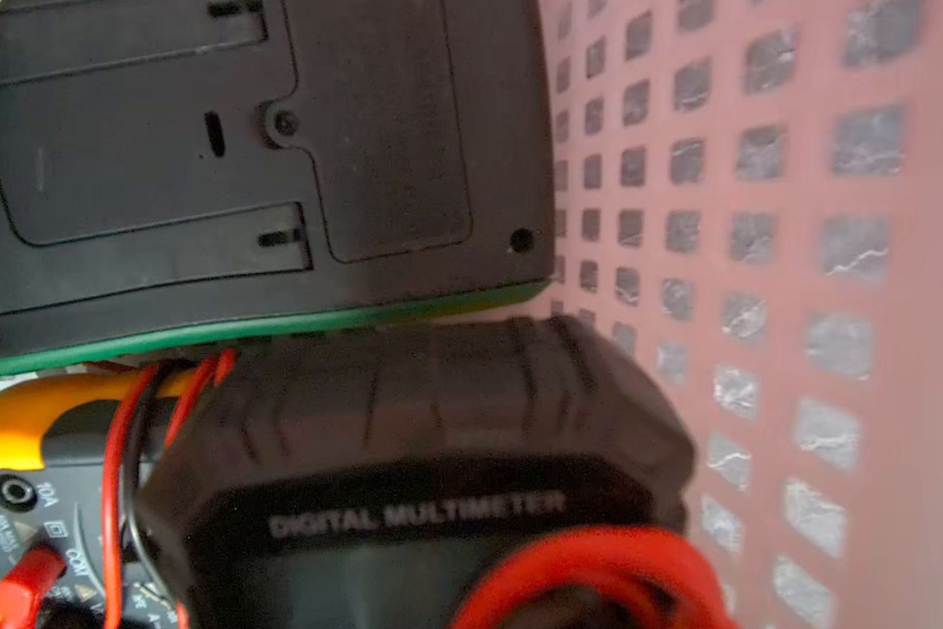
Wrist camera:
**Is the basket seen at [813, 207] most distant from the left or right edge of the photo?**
left

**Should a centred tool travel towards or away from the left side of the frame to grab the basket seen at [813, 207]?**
away from

